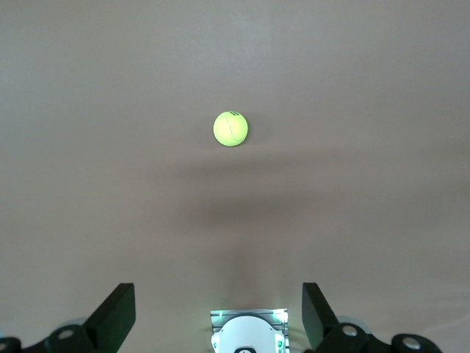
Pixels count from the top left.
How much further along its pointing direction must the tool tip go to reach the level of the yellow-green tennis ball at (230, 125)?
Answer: The yellow-green tennis ball at (230, 125): 367 mm.
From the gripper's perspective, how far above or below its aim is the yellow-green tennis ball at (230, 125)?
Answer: 129 mm up.
